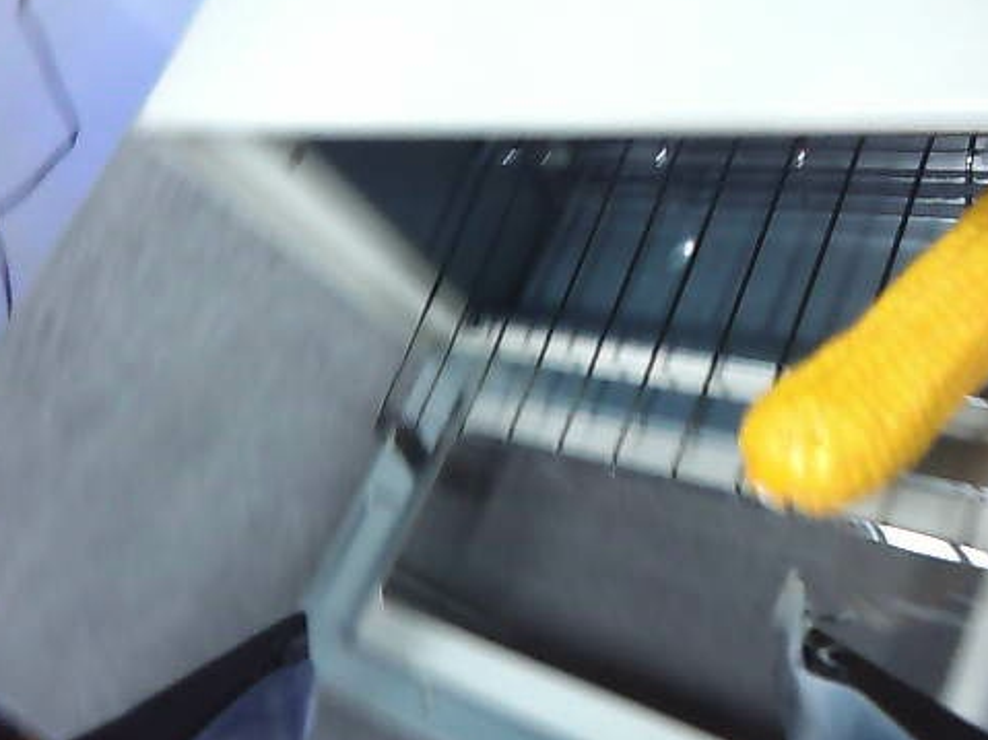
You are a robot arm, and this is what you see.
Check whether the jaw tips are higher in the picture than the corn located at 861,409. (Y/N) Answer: N.
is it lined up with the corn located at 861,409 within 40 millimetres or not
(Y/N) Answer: N
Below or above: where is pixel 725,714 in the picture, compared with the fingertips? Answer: Below.
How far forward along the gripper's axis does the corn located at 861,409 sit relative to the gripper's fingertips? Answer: About 0.105 metres.
